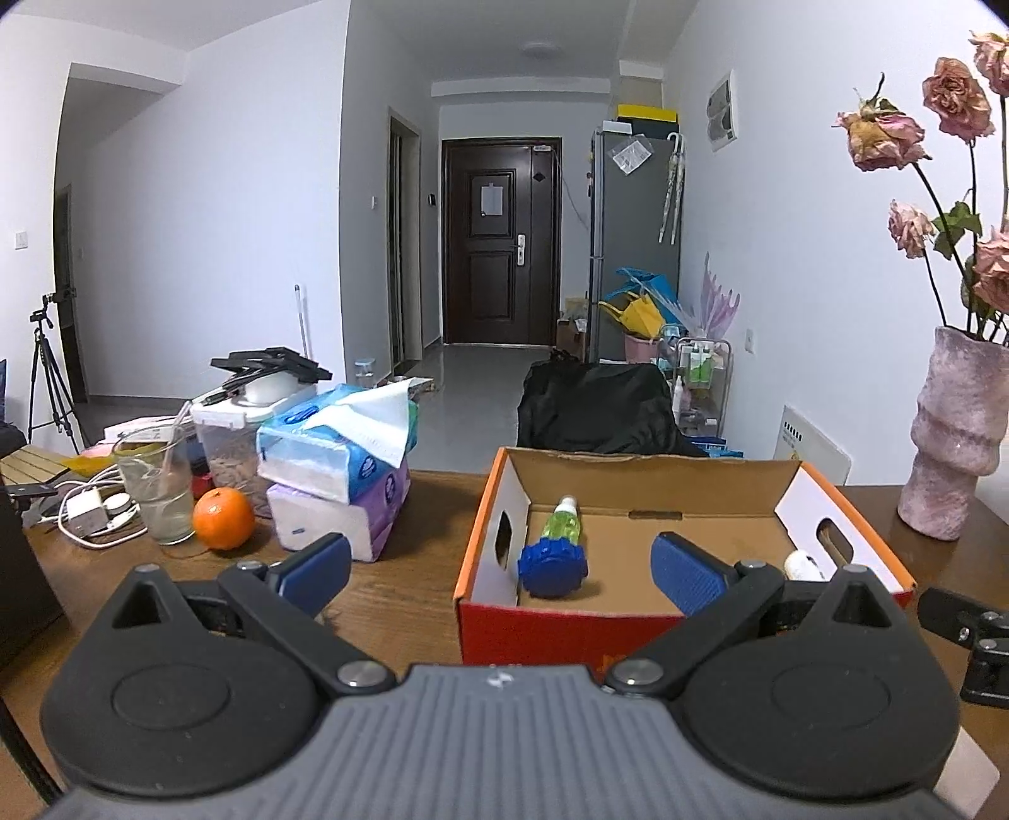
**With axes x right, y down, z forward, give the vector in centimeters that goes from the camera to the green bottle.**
[5.4, 9.2, 41.5]

